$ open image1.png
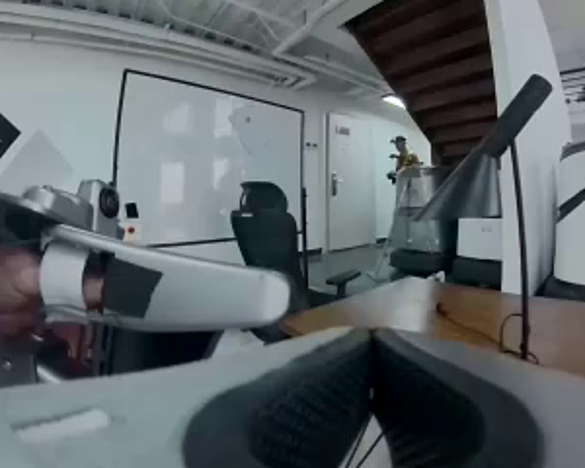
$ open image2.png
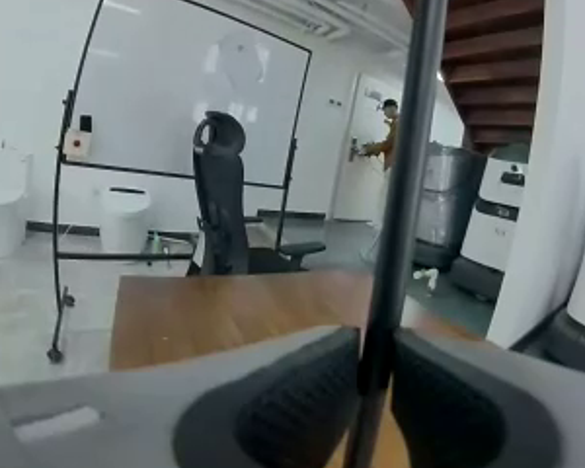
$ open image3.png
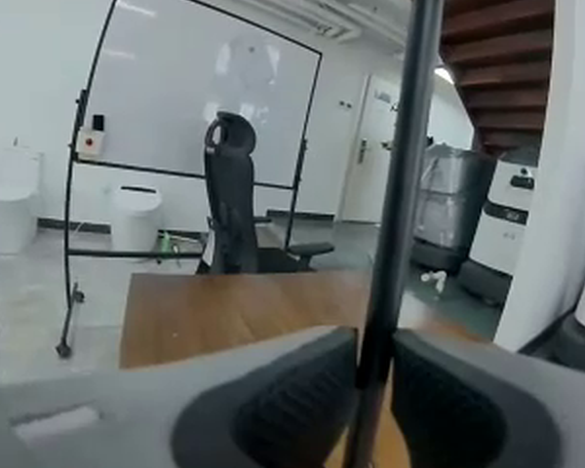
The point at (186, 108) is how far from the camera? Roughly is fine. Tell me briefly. About 1.5 meters from the camera.
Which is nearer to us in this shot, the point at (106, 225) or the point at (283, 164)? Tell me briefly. The point at (283, 164), by the look of it.
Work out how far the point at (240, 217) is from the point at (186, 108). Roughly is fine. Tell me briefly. Close to 0.8 meters.
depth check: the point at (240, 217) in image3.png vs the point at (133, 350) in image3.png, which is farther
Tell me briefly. The point at (240, 217) in image3.png, I'd say.
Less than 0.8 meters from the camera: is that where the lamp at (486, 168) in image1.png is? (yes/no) Yes
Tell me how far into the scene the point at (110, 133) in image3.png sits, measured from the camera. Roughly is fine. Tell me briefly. Its depth is about 1.4 meters.
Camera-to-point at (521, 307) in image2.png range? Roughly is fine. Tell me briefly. Somewhere near 1.0 meters.
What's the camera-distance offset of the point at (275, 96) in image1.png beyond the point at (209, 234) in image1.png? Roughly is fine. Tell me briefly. It's 1.8 meters farther away.
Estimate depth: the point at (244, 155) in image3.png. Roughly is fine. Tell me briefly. It's about 1.2 meters away.
